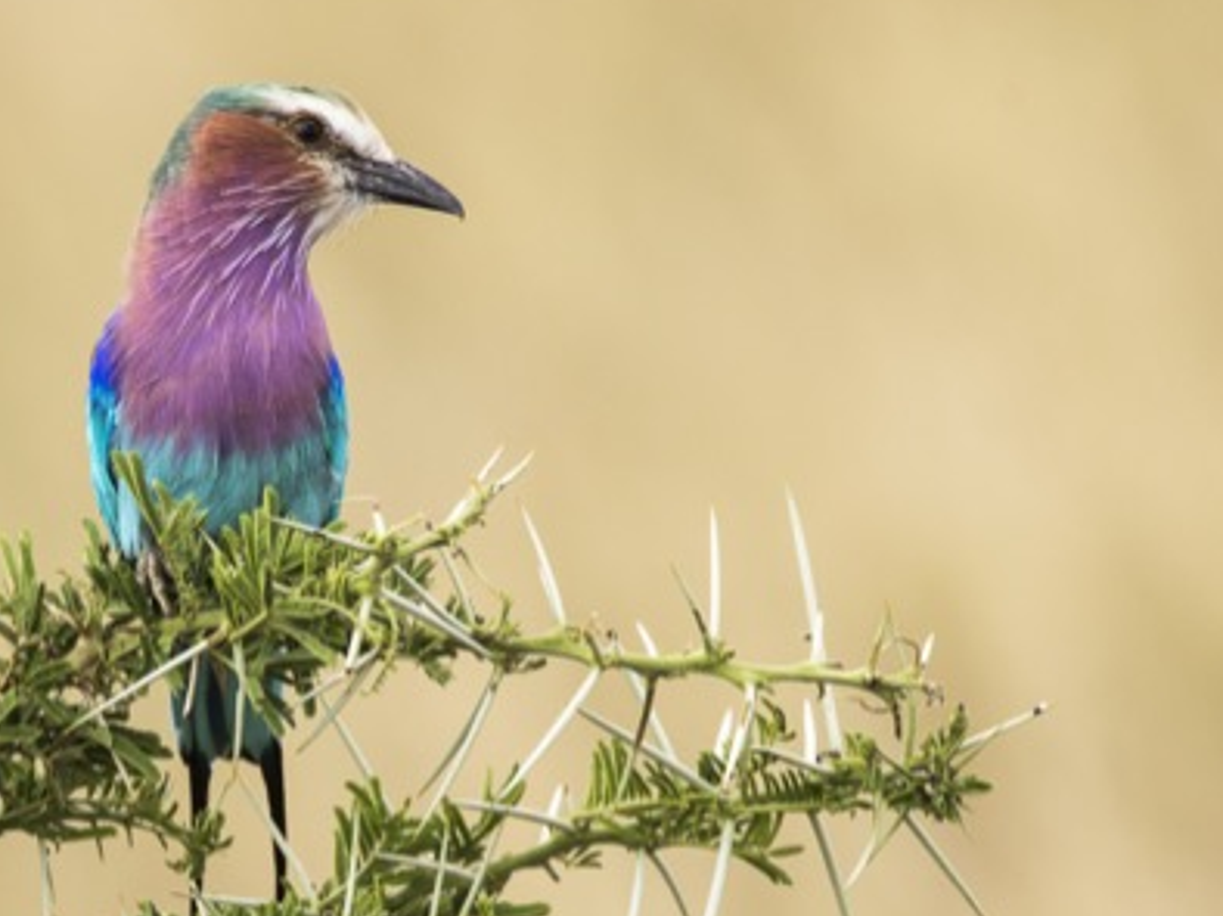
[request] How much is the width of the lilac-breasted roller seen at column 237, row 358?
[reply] 7.8 cm
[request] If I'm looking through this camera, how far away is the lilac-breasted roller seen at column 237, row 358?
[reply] 133.5 cm
